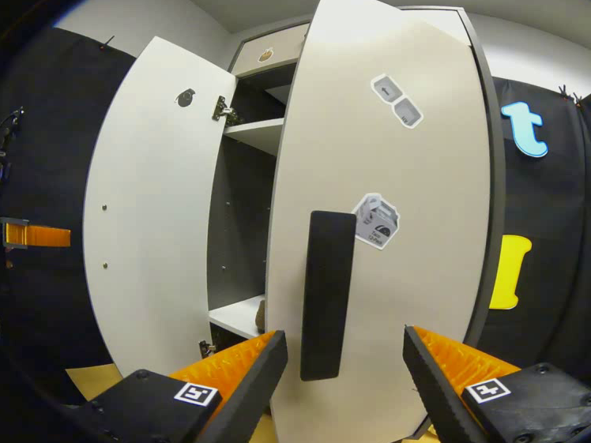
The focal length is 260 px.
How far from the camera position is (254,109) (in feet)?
1.92

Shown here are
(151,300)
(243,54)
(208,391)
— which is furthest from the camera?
(243,54)

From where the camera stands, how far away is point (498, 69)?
2.357 ft

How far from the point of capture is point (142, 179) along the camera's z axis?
1.188 feet

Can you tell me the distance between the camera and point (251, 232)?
0.64 m

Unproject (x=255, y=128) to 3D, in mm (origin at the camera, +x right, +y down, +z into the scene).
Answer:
(-89, -216, 488)

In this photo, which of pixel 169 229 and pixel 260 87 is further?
pixel 260 87

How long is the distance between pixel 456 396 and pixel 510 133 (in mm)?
1138

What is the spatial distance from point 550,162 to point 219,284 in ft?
4.14

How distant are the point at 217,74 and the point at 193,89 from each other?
3.30 inches

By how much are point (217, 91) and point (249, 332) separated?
22.11 inches

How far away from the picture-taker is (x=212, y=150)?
49.1 centimetres

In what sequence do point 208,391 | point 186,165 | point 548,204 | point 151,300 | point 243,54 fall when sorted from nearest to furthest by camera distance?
point 208,391, point 151,300, point 186,165, point 243,54, point 548,204

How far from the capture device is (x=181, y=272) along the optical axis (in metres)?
0.44

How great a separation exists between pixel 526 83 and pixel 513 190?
2.162ft

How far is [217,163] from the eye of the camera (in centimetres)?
51.5

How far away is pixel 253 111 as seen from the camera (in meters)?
0.58

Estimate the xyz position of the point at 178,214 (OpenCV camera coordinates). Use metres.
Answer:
(-0.220, -0.014, 0.437)

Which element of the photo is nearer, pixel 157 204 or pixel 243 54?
pixel 157 204

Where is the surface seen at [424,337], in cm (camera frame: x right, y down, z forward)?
(6.9, 7.5, 11.4)

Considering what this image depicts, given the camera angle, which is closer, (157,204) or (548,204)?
(157,204)

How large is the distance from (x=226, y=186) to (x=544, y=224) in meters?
1.12

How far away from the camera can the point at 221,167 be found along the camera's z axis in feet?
1.74
